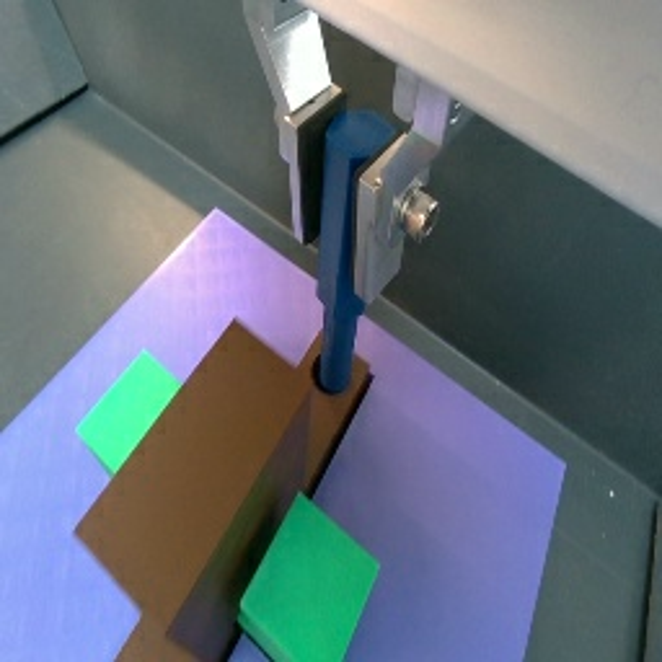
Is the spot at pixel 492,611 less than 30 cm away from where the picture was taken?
Yep

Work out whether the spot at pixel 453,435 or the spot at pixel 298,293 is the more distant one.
The spot at pixel 298,293

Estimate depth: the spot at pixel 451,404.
Approx. 21.0 cm

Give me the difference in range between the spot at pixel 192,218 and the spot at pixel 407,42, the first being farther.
Approx. 25.5 cm

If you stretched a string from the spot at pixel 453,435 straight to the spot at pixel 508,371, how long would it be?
Approx. 10.1 cm

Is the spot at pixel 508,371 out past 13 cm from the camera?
Yep

